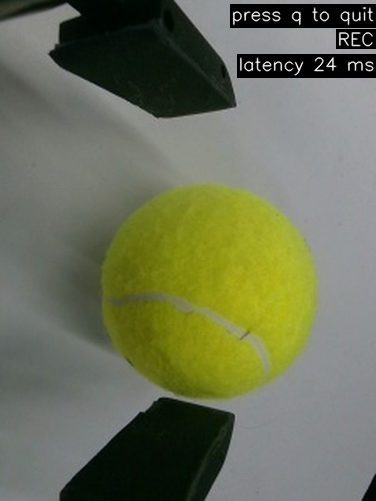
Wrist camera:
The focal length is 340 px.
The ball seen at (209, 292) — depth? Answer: Roughly 8.2 centimeters.
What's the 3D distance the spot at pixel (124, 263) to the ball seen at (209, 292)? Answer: Somewhere around 2.5 centimeters.
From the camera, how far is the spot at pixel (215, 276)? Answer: About 8.2 centimeters.
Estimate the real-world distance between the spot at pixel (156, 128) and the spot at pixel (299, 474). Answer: Estimated: 21.8 centimeters.
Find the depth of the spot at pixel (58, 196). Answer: Depth: 11.6 centimeters.
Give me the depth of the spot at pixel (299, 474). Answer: The spot at pixel (299, 474) sits about 21.3 centimeters away.
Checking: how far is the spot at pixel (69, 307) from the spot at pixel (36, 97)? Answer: I'd say 7.3 centimeters.
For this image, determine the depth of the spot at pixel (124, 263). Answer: Looks like 9.2 centimeters.
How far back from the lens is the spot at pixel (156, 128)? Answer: 12.8 centimeters, roughly.
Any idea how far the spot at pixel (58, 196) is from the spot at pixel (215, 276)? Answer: Somewhere around 6.6 centimeters.
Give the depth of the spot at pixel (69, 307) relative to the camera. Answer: 12.5 centimeters.
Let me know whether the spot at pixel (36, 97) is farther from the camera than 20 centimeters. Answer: nope
